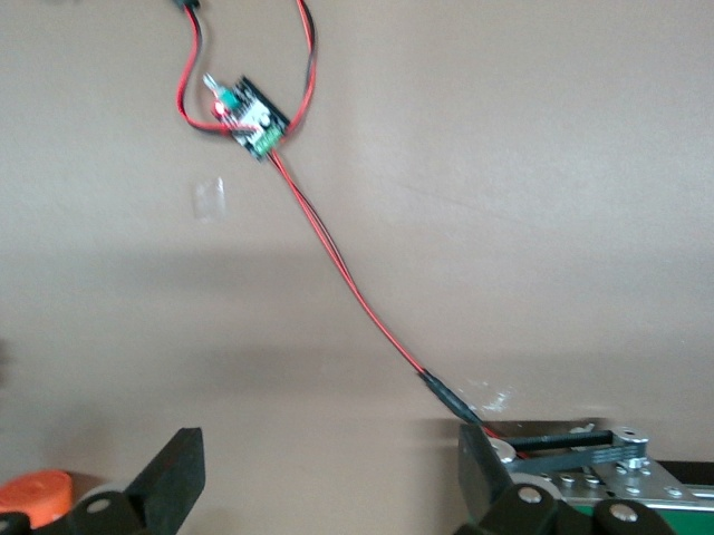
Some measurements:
How far left or right, up or down, and forward or back must the fingertips move to reach the orange button at <40, 495>?

22.3 cm to the left / 11.3 cm down / 13.9 cm forward

